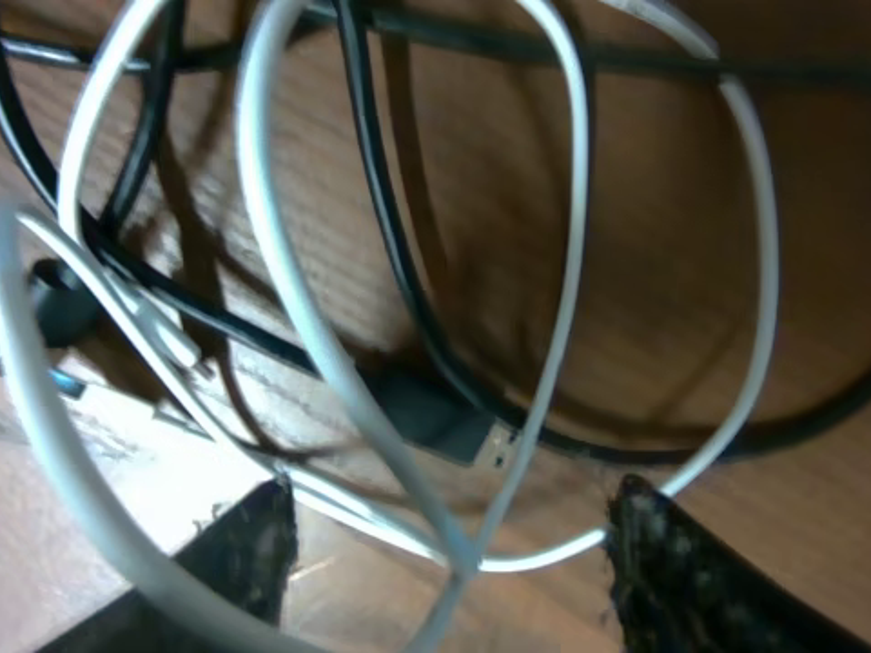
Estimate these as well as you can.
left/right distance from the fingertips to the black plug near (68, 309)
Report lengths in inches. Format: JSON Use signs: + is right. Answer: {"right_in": -3.1}
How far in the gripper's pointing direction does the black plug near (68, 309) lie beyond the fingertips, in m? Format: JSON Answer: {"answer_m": 0.040}
